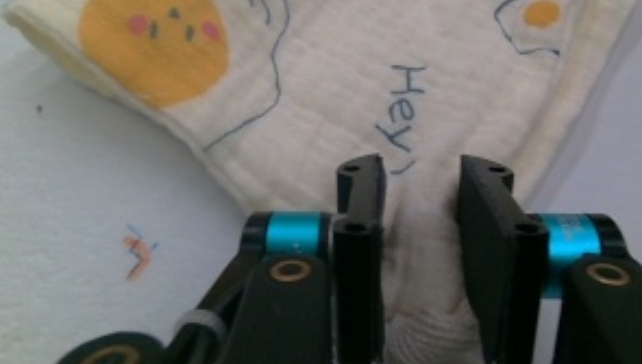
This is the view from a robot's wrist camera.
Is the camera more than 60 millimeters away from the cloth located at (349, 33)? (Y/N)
Y
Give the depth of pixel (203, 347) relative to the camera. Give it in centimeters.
approximately 6.4 centimeters
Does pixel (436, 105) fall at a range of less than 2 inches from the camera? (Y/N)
N
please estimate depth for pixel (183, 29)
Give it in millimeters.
approximately 110 millimeters
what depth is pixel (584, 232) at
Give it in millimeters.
approximately 73 millimeters
